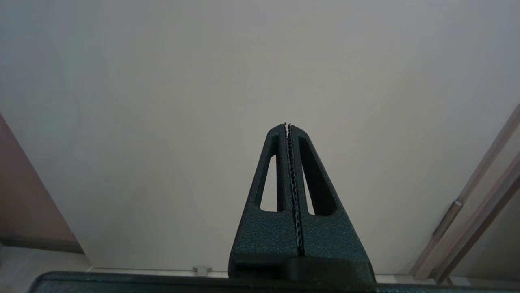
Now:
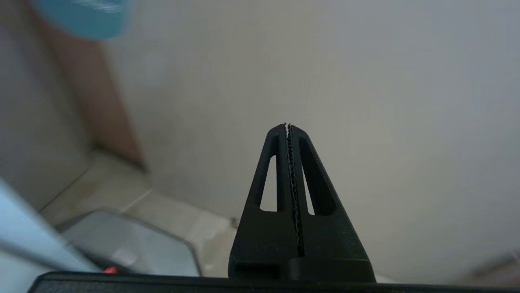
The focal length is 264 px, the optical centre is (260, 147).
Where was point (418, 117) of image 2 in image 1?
[329, 91]
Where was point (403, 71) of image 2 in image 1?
[302, 51]
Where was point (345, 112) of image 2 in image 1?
[267, 105]
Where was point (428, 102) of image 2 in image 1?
[332, 75]
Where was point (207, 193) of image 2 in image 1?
[156, 247]
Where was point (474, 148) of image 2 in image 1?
[383, 108]
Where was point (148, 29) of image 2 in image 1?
[48, 67]
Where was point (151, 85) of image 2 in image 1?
[64, 131]
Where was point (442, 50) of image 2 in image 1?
[325, 24]
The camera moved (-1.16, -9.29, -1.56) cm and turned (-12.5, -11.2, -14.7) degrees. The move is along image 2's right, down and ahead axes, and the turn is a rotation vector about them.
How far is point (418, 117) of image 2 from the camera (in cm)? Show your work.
Same point in image 1: (329, 91)
Lens distortion: small
Without the rotation = (329, 91) rotated by (12.5, 11.2, 14.7) degrees = (417, 50)
Shift in y = 50 − 117 = -67 px
Pixels from centre = 50 − 147 = -97 px
Depth = (focal length × move down − pixels from centre × move ahead) ÷ shift = (264 × (-9.29) − (-97) × (-1.56)) ÷ (-67) = (-2452.56 − 151.32) ÷ (-67) = -2603.88 ÷ (-67) = 38.9 cm
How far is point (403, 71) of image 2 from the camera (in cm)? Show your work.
Same point in image 1: (302, 51)
Lens distortion: small
Without the rotation = (302, 51) rotated by (12.5, 11.2, 14.7) degrees = (401, -5)
Shift in y = -5 − 71 = -76 px
Pixels from centre = -5 − 147 = -152 px
Depth = (focal length × move down − pixels from centre × move ahead) ÷ shift = (264 × (-9.29) − (-152) × (-1.56)) ÷ (-76) = (-2452.56 − 237.12) ÷ (-76) = -2689.68 ÷ (-76) = 35.4 cm
